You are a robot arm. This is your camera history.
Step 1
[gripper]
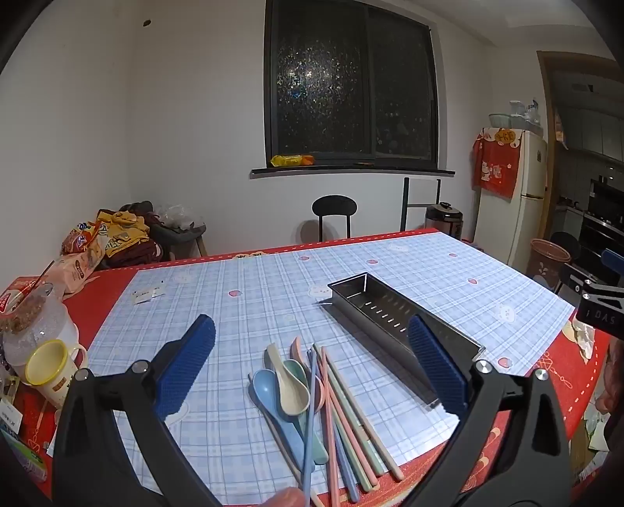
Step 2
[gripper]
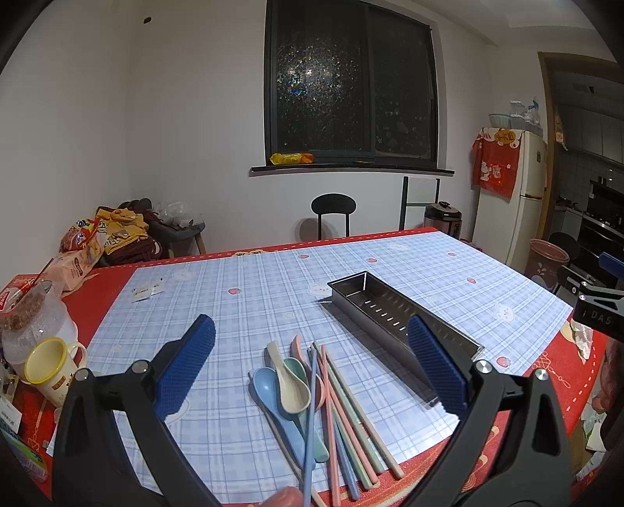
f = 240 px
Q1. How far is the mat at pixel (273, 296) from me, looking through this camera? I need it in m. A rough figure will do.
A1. approx. 0.48 meters

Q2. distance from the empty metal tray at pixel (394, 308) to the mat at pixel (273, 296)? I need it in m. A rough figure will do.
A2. approx. 0.24 meters

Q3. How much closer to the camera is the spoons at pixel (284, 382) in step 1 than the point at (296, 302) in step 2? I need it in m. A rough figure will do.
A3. 0.20 meters

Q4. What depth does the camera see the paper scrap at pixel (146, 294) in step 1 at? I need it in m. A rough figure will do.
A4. approx. 0.47 meters

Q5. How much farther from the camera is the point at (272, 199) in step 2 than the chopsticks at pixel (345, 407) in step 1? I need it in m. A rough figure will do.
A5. 1.15 meters

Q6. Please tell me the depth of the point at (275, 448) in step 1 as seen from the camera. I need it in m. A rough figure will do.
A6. approx. 0.20 meters

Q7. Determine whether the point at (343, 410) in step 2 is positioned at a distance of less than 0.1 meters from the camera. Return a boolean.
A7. false

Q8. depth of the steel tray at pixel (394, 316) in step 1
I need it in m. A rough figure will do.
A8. approx. 0.41 meters

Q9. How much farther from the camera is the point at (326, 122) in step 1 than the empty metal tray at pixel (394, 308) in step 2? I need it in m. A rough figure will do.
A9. 1.01 meters

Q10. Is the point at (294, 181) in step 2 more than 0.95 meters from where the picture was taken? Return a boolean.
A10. true

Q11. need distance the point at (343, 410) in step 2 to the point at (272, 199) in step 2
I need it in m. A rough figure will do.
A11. approx. 1.29 meters

